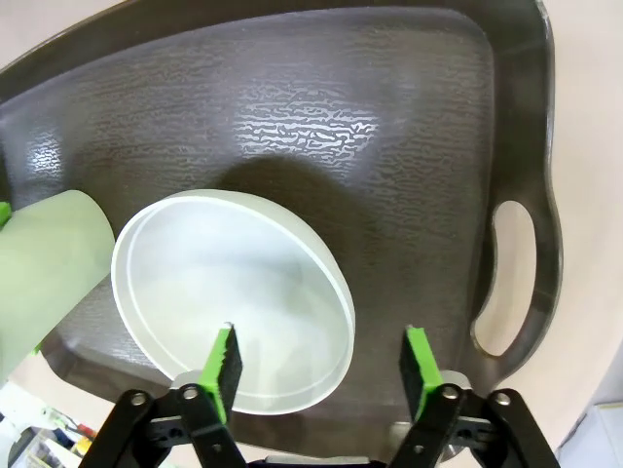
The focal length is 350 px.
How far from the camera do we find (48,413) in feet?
2.077

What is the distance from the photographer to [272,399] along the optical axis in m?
0.170

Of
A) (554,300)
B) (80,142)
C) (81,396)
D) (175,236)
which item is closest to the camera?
(554,300)

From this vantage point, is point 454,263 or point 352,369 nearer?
point 454,263

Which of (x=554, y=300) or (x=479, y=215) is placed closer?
(x=554, y=300)

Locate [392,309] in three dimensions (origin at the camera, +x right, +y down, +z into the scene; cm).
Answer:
(4.3, 3.7, 18.8)

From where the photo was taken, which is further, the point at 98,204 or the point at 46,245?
the point at 98,204

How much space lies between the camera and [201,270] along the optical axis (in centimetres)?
16.5

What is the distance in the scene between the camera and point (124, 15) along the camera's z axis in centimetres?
12.3

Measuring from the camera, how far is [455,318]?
18.3cm

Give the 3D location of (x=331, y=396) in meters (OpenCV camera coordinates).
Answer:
(0.012, 0.106, 0.229)

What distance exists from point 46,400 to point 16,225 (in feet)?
1.450

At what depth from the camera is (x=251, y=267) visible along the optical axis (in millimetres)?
173

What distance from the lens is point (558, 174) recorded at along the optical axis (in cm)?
14.1

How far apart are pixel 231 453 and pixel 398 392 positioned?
0.165m

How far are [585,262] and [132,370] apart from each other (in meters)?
0.347

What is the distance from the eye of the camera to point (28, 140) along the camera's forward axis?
0.631 feet

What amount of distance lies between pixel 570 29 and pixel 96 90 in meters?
0.251

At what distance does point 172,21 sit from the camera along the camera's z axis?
0.136m

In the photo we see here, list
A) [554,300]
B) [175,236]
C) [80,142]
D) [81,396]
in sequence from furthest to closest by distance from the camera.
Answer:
[81,396] → [80,142] → [175,236] → [554,300]

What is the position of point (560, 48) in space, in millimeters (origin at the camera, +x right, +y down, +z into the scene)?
(112, -87, 116)

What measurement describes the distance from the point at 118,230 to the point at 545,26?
0.250 meters

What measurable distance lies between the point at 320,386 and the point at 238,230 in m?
0.083
